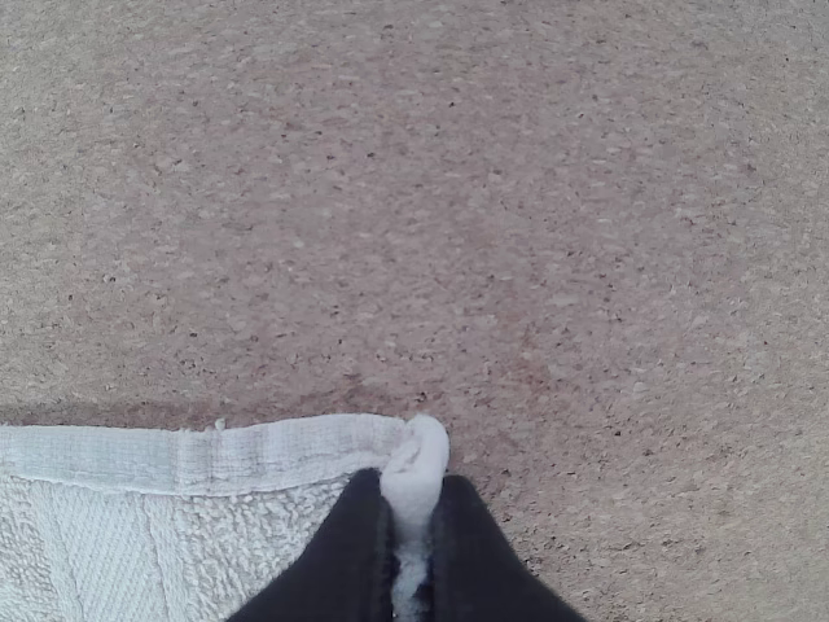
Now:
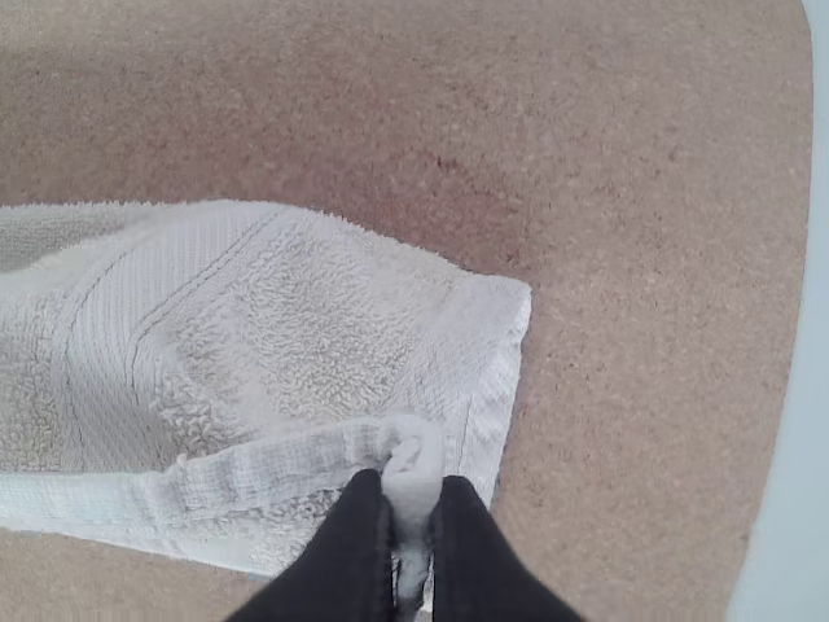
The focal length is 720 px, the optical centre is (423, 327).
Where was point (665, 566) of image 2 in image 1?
out of view
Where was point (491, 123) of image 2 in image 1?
hidden
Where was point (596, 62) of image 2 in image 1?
[547, 380]
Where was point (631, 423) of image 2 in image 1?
out of view
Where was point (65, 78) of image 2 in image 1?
out of view
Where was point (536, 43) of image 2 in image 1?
[408, 383]
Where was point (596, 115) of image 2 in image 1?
[568, 503]
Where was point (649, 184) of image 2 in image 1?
[685, 584]
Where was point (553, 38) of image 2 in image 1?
[441, 355]
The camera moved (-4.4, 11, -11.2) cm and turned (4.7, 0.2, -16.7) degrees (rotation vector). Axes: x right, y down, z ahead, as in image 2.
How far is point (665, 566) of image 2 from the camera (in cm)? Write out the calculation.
Same point in image 1: out of view, so can't triangulate
Depth by eye ≈ 21.1 cm
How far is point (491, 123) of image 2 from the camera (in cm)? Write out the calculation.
Same point in image 1: hidden, so can't triangulate
Depth by eye ≈ 21.5 cm
